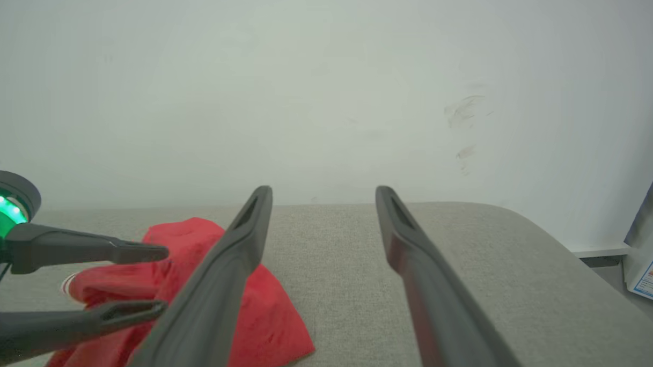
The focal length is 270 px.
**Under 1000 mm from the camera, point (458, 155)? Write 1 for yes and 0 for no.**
1

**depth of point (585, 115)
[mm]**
558 mm

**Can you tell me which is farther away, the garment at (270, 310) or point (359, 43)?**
point (359, 43)

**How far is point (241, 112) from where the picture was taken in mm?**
554 mm

